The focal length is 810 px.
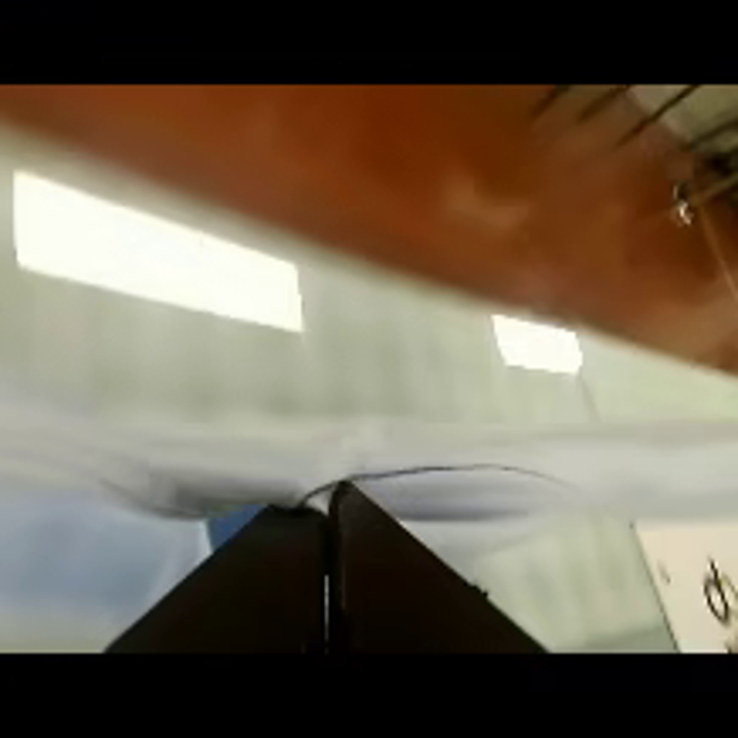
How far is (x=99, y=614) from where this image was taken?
1.639ft

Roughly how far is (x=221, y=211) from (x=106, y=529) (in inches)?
12.16

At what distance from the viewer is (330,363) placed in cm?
72.9

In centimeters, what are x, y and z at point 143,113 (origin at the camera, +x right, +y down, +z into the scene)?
(-19.2, -21.8, 69.0)

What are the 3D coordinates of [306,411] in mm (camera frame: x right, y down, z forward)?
(-53, 36, 684)

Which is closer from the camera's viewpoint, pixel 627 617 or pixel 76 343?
pixel 76 343

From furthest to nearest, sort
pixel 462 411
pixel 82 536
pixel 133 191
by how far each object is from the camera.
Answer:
pixel 462 411 → pixel 133 191 → pixel 82 536

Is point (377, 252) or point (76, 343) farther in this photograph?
point (377, 252)

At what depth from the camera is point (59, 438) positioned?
51.6 centimetres

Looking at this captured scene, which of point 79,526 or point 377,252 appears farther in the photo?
point 377,252

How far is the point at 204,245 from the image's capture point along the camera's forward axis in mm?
661

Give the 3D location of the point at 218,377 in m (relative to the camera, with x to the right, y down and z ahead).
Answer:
(-0.117, 0.007, 0.631)

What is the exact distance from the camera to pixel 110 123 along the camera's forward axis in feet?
2.150

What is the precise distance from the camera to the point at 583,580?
0.864 meters

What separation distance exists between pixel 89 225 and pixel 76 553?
0.768ft

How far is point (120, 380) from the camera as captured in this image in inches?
22.27

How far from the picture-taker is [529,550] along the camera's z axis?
82.0 centimetres

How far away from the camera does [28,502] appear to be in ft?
1.589

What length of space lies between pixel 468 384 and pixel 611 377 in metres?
0.339

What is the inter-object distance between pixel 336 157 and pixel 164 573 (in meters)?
0.509

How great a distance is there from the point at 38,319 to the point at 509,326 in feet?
1.954

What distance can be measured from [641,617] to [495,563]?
0.250 meters

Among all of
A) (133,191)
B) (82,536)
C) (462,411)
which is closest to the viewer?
(82,536)
